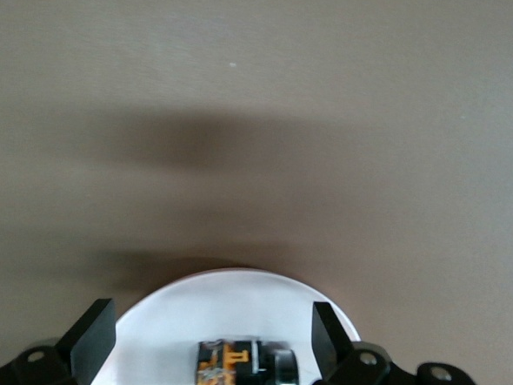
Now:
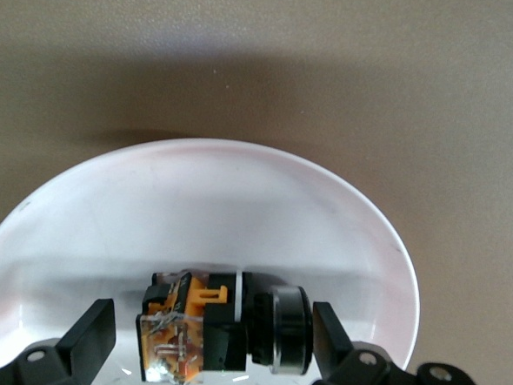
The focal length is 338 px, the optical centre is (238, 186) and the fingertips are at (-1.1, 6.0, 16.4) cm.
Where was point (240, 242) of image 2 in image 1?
[253, 321]
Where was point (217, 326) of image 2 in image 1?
[243, 376]
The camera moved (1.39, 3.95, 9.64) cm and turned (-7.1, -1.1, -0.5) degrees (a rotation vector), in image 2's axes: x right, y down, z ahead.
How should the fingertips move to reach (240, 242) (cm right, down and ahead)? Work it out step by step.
Same point in image 1: (253, 321)
Lens distortion: small
Corrected for the turn = (253, 321) rotated by (7.1, 1.1, 0.5) degrees = (258, 275)
Parallax in y = 275 - 242 = 33 px
Pixels from centre = 275 - 186 = 89 px
Depth = (focal length * move down - pixels from centre * move ahead) / parallax = (338 * 3.95 - 89 * 9.64) / 33 = (1335.1 - 857.96) / 33 = 477.14 / 33 = 14.5 cm
Right of the camera = (x - centre x) * depth / focal length = (240 - 238) * 14.5 / 338 = 0.1 cm
Down from the camera = (y - centre y) * depth / focal length = (242 - 186) * 14.5 / 338 = 2.4 cm
From the fingertips = (right, down, depth) - fingertips = (0.1, 2.4, 14.5) - (-1.1, 6.0, 16.4) = (1.2, -3.6, -1.9) cm
Between the fingers? no
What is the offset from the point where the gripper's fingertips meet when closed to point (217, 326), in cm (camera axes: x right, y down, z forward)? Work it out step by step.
Same point in image 1: (243, 376)
Lens distortion: small
Corrected for the turn = (243, 376) rotated by (7.1, 1.1, 0.5) degrees = (248, 324)
Parallax in x = 248 - 217 = 31 px
Pixels from centre = 248 - 238 = 10 px
Depth = (focal length * move right - pixels from centre * move ahead) / parallax = (338 * 1.39 - 10 * 9.64) / 31 = (469.82 - 96.4) / 31 = 373.42 / 31 = 12.0 cm
Right of the camera = (x - centre x) * depth / focal length = (217 - 238) * 12.0 / 338 = -0.7 cm
Down from the camera = (y - centre y) * depth / focal length = (326 - 186) * 12.0 / 338 = 5.0 cm
From the fingertips = (right, down, depth) - fingertips = (-0.7, 5.0, 12.0) - (-1.1, 6.0, 16.4) = (0.4, -1.0, -4.4) cm
Between the fingers? maybe
